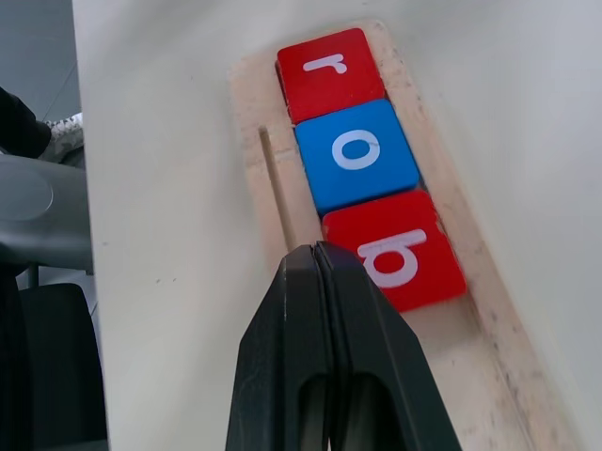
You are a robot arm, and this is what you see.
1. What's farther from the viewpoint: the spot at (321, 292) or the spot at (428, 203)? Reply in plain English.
The spot at (428, 203) is the farther one.
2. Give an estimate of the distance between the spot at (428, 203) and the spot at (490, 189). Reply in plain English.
That's roughly 2cm.
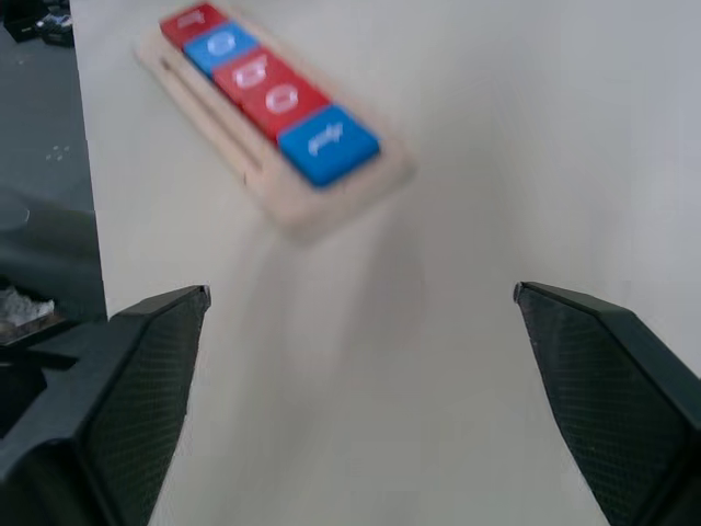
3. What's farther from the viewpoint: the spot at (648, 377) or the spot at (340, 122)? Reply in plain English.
The spot at (340, 122) is the farther one.
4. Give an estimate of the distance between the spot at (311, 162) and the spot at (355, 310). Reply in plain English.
That's roughly 7cm.
